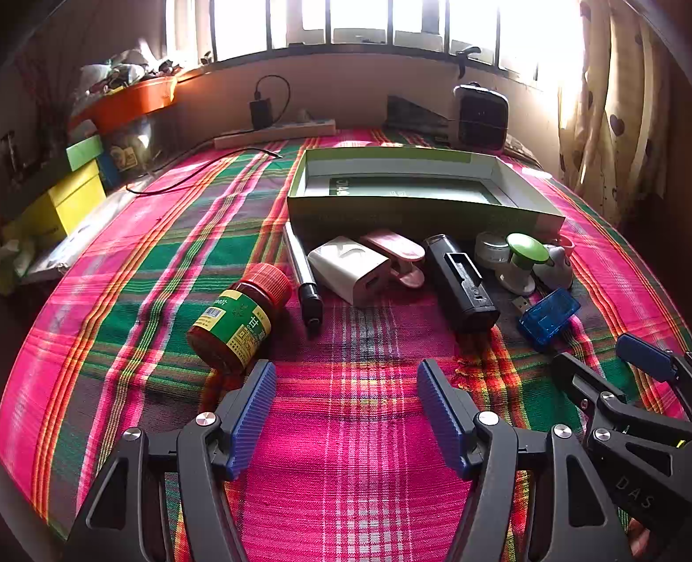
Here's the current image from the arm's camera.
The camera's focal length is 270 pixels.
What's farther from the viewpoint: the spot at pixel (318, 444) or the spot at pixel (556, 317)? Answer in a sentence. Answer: Of the spot at pixel (318, 444) and the spot at pixel (556, 317), the camera is farther from the spot at pixel (556, 317).
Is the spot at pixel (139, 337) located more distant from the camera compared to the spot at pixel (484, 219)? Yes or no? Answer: No
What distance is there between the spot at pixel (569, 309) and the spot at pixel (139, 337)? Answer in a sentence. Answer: Measured point to point, the spot at pixel (569, 309) and the spot at pixel (139, 337) are 281 millimeters apart.
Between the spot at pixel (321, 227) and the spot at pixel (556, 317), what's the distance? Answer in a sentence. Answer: The segment joining the spot at pixel (321, 227) and the spot at pixel (556, 317) has a length of 171 millimeters.
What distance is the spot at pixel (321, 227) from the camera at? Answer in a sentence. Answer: The spot at pixel (321, 227) appears at a camera distance of 193 millimeters.
